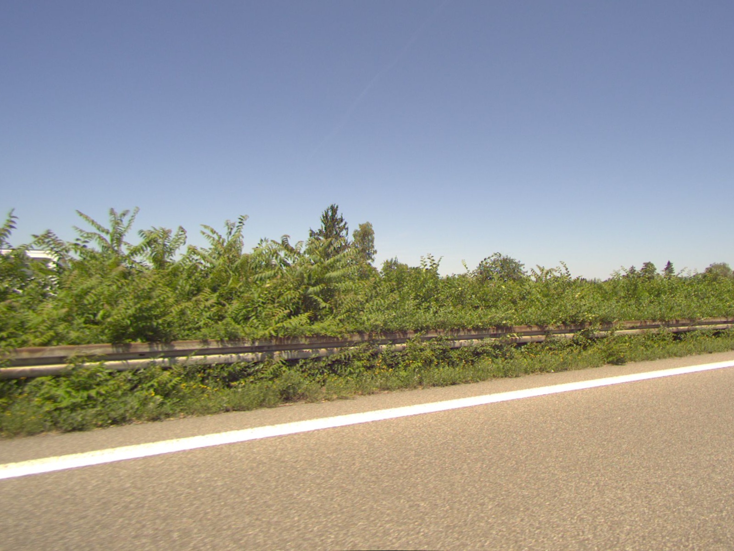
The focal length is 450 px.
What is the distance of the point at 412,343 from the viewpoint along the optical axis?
6.77 meters

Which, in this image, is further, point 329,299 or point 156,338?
point 329,299

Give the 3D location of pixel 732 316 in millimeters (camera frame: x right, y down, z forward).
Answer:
(9882, 1060, 11669)

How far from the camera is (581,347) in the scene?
27.0 feet

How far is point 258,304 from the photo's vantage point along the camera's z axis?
6.95m

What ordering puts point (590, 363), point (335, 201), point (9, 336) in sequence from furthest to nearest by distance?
point (335, 201) > point (590, 363) > point (9, 336)

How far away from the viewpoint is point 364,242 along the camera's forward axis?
66.6m

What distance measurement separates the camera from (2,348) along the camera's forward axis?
4513 mm

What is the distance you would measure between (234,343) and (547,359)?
5.09 meters

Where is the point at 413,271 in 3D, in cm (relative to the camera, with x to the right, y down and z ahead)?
(95, -8, 918)

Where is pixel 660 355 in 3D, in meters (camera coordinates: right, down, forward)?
(5.85, 1.53, 8.66)

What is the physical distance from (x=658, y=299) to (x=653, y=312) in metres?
0.59

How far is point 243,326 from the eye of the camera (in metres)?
5.76

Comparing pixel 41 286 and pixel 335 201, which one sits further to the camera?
pixel 335 201

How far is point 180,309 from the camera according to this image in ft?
18.8

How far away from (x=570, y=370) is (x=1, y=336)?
7.66 m

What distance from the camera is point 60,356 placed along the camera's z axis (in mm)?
4924

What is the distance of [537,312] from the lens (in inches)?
321

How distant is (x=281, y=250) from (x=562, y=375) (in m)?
4.79

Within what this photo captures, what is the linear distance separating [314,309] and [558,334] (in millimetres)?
4609

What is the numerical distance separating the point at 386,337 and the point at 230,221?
3025 millimetres

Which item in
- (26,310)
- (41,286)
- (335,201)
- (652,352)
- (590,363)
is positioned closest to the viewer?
(26,310)
